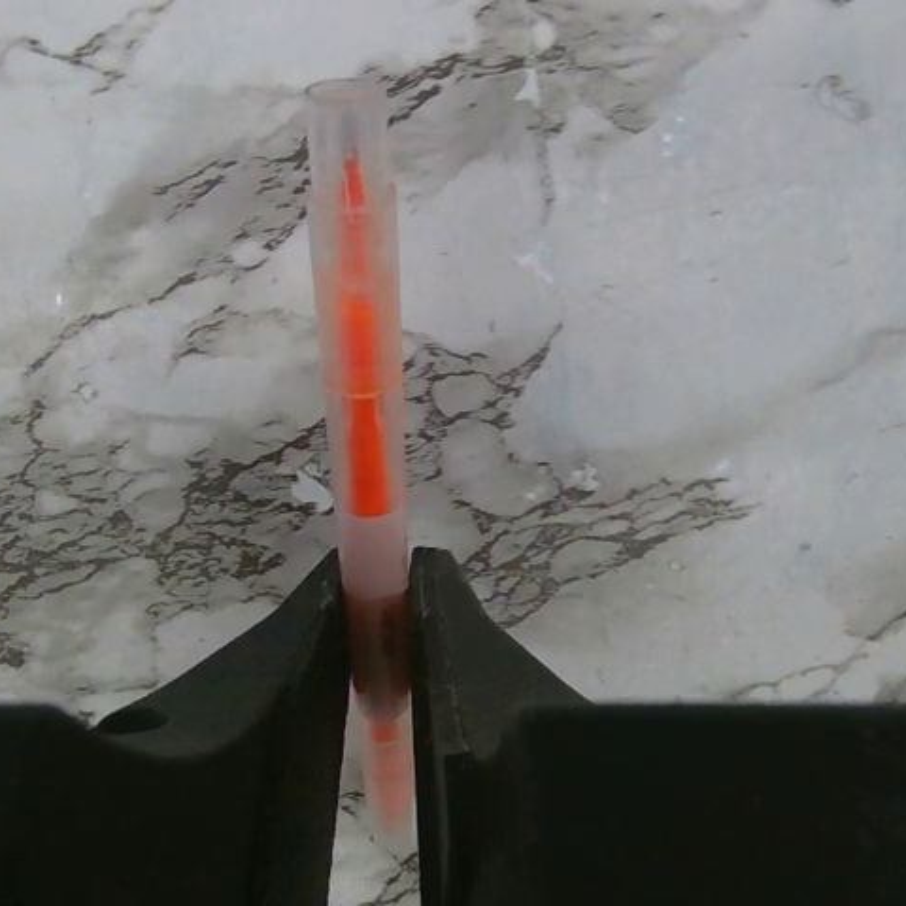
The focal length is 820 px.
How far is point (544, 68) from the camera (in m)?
0.15
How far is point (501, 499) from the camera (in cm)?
16.7
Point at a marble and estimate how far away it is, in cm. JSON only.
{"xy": [808, 231], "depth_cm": 16.2}
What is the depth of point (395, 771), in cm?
16.7
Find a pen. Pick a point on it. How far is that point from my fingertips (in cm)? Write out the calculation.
Where the fingertips would meet: pixel (384, 565), depth ≈ 14.9 cm
Pen: pixel (348, 131), depth ≈ 14.5 cm
Forward = object depth − fingertip depth = 14.5 − 14.9 = -0.4 cm
Right of the fingertips ≈ -0.6 cm
Down from the fingertips ≈ -7.7 cm
Distance = √(forward² + right² + down²) = √((-0.4)² + (-0.6)² + (-7.7)²) = 7.7 cm
